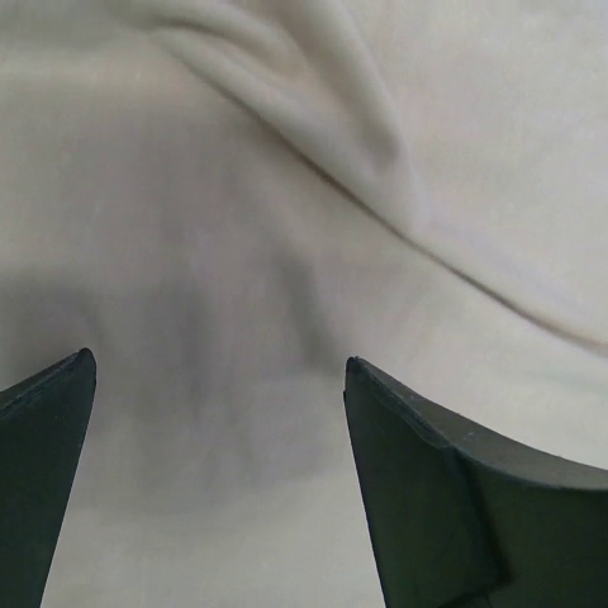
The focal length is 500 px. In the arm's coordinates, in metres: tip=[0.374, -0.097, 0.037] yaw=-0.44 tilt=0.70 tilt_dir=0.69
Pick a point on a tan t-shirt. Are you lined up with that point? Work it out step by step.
Tan t-shirt: pixel (232, 196)
Spot straight below the gripper: (197, 341)
Error right in the image ≈ 0.011 m
Error up in the image ≈ 0.048 m
Image right, in the arm's axes = (cos(yaw), sin(yaw)) = (cos(-0.44), sin(-0.44)) = (0.905, -0.426)
Image up, in the arm's axes = (-sin(yaw), cos(yaw)) = (0.426, 0.905)
Move = error right × image right + error up × image up = 0.011 × (0.905, -0.426) + 0.048 × (0.426, 0.905) = (0.030, 0.039) m
Goal = tip + move = (0.374, -0.097) + (0.030, 0.039) = (0.404, -0.058) m
Distance to move = √(0.030² + 0.039²) = 0.049 m
Lined up (within 0.02 m)? 0.049 ≥ 0.02, so no
